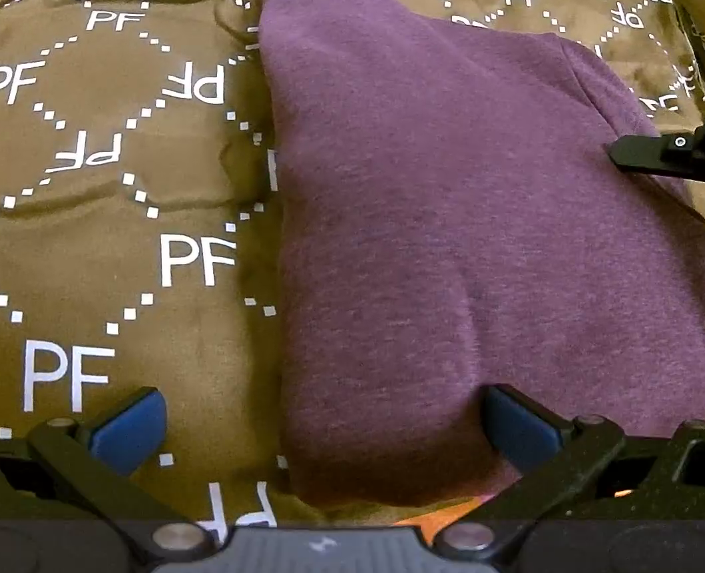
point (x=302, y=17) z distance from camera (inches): 8.1
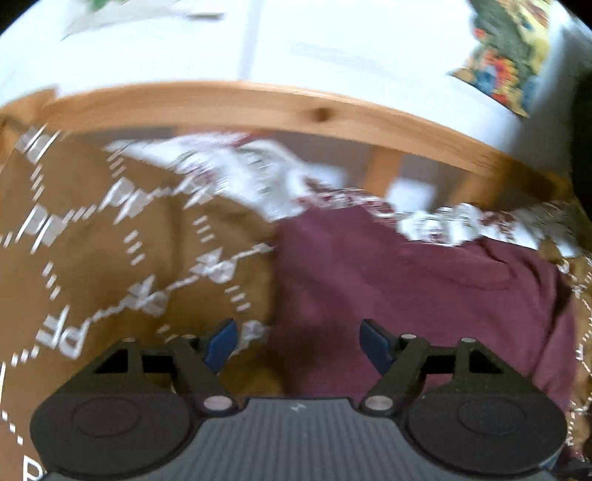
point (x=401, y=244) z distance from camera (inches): 12.2
